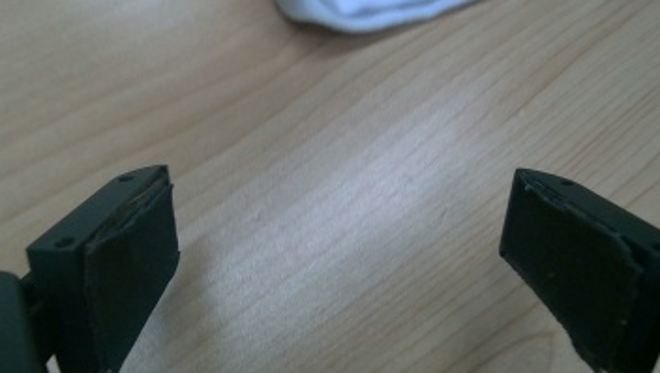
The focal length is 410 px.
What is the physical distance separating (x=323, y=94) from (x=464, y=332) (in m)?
0.088

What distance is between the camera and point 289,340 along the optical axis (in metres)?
0.106

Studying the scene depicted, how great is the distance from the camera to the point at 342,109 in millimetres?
141

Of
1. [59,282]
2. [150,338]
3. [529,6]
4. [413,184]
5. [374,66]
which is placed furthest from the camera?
[529,6]

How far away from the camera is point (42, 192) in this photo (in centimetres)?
11.8

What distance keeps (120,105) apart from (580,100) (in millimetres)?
163

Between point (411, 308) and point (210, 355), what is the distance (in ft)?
0.181

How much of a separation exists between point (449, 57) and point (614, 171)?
0.226ft

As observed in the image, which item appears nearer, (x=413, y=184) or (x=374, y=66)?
(x=413, y=184)

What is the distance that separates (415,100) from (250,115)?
5.8 centimetres

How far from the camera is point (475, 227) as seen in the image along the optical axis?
12.6cm

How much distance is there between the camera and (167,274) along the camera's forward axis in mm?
90

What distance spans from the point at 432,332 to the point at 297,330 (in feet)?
0.120

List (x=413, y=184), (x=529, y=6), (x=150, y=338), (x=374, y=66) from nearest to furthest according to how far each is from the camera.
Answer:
1. (x=150, y=338)
2. (x=413, y=184)
3. (x=374, y=66)
4. (x=529, y=6)

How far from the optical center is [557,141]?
143 millimetres

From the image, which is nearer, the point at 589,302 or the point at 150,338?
the point at 589,302

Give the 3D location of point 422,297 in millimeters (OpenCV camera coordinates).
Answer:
(26, 31, 115)

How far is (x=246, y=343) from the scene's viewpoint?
0.344 feet

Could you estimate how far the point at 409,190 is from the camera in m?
0.130

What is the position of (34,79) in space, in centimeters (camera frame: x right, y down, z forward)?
(-10.2, -3.7, 13.7)

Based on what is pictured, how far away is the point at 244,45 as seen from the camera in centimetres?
15.1

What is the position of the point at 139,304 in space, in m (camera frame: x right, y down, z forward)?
(-0.037, 0.023, 0.077)

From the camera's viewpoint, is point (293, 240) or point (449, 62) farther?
point (449, 62)
